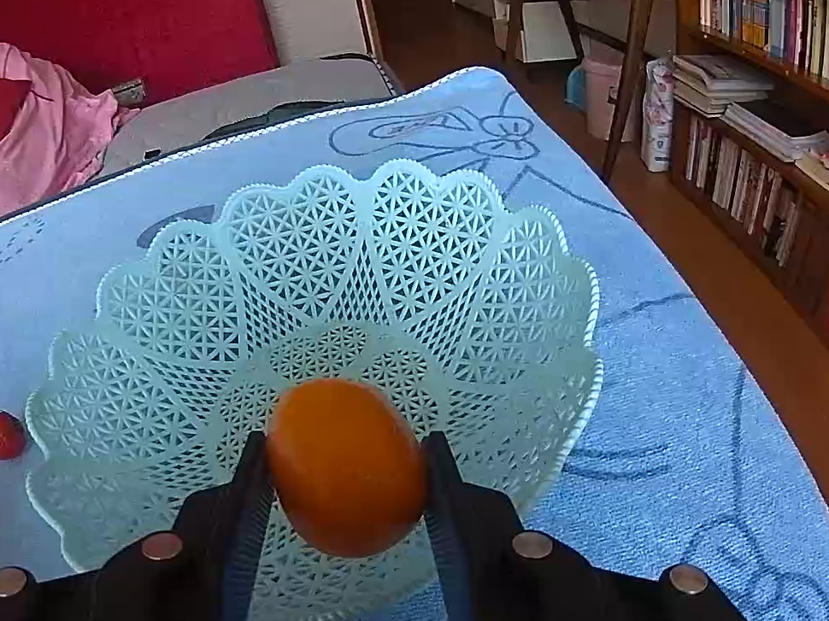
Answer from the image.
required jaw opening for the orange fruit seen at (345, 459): 3.1cm
